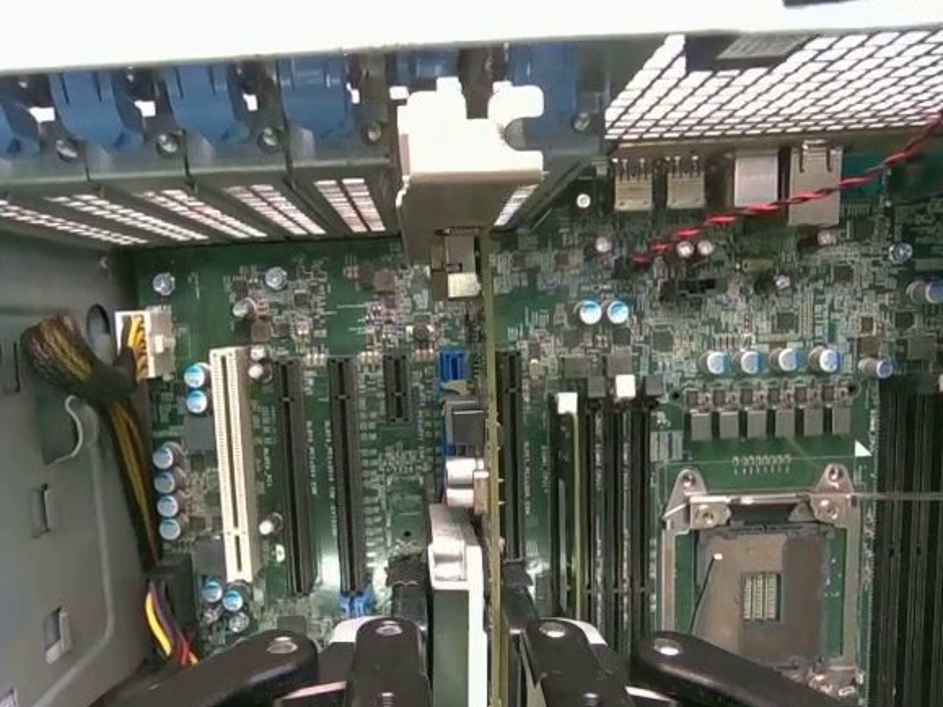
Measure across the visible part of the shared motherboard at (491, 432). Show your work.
Physical size ≈ 29.3 cm
Endpoints: (152, 429), (930, 437)
Apparent size = √((930 − 152)² + (437 − 429)²) = 778 px
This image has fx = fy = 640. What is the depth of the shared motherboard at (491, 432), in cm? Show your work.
Distance from the camera = focal length × physical size ÷ apparent size = 640 × 29.3 ÷ 778 = 24.1 cm
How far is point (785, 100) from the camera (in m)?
0.162
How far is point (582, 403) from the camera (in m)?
0.230
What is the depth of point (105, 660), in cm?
21.7
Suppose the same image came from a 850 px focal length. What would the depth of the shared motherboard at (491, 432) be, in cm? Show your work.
Distance from the camera = focal length × physical size ÷ apparent size = 850 × 29.3 ÷ 778 = 32.0 cm
